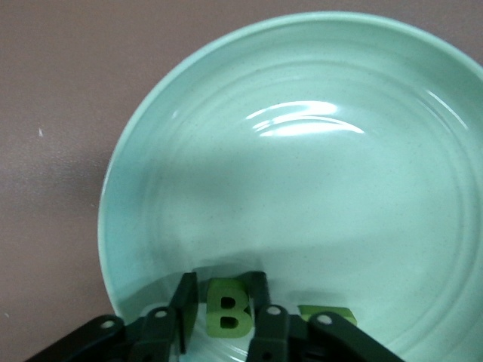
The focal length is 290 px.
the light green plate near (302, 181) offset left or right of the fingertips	0.041 metres right.
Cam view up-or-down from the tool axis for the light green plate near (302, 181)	Up.
